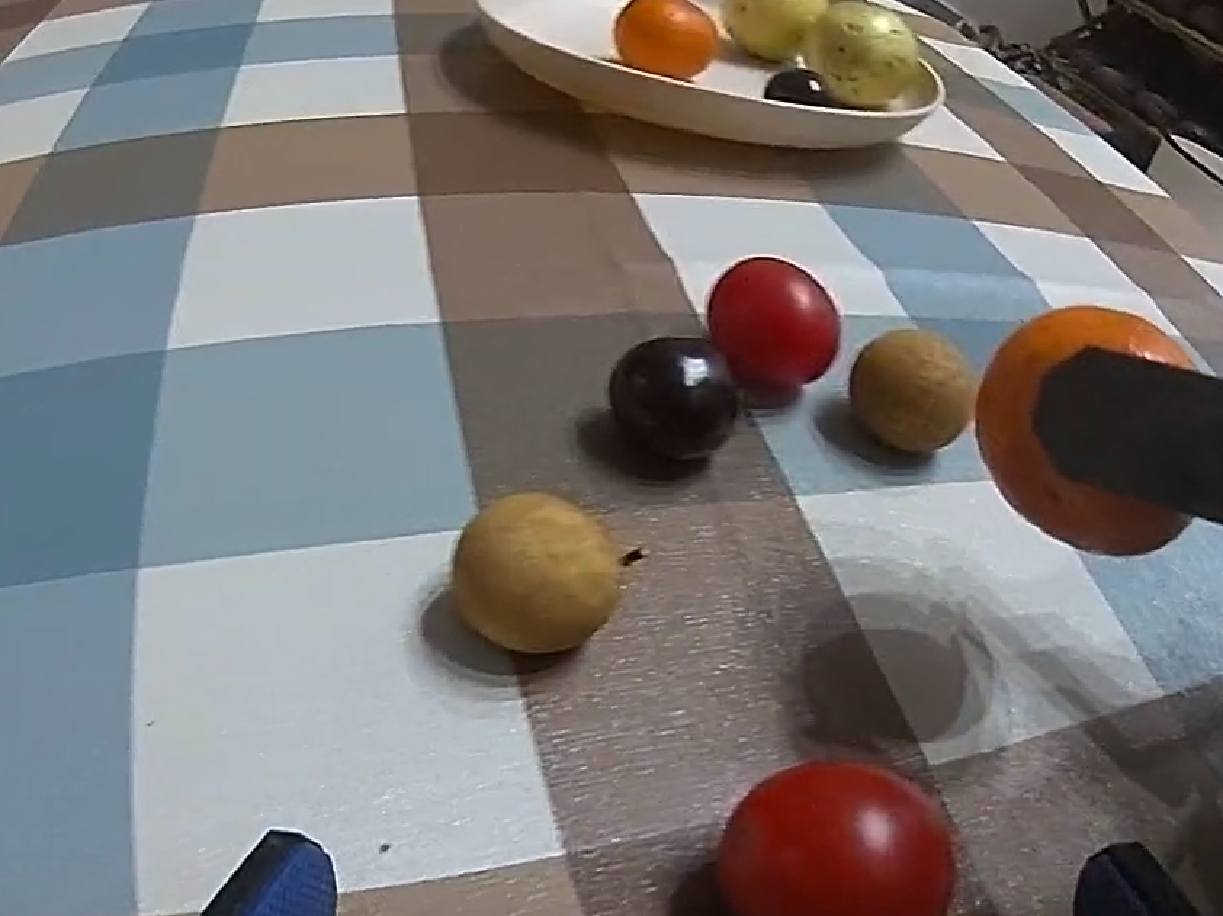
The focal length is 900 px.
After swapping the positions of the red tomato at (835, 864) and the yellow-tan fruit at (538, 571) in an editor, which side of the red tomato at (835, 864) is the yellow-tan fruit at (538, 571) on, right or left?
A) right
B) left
A
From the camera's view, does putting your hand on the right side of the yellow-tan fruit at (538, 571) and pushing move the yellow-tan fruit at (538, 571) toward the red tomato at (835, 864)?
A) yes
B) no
B
